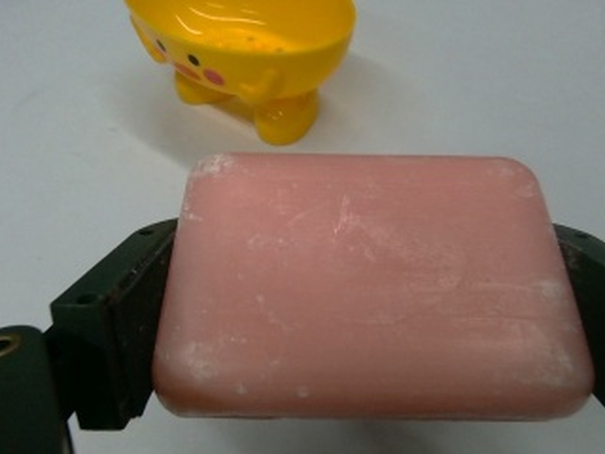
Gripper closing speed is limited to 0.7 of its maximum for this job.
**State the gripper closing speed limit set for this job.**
0.7 of maximum

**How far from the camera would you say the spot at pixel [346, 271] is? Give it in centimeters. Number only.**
7.3

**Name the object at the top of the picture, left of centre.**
A yellow bowl with feet and a cartoon face

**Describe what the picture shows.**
A dark gripper holds a pink, rounded rectangular block that looks like a bar of soap above a white surface, with a yellow footed bowl with a cartoon face behind it.

